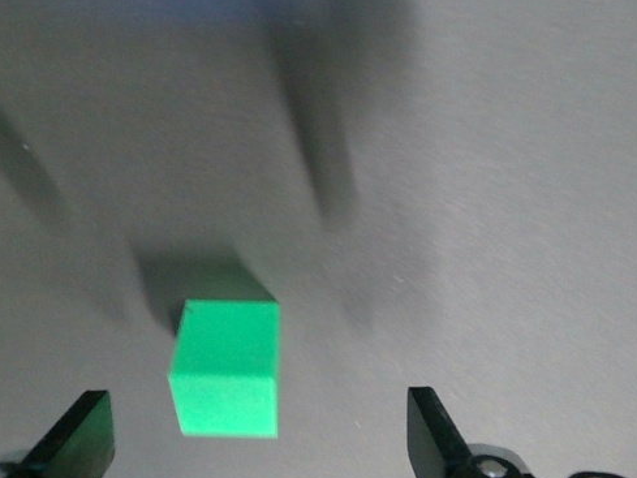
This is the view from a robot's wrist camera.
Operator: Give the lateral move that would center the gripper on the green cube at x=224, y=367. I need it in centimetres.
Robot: Roughly 1.2 cm left for the green cube at x=224, y=367.
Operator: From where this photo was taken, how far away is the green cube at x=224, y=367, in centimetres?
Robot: Looks like 16.7 cm.
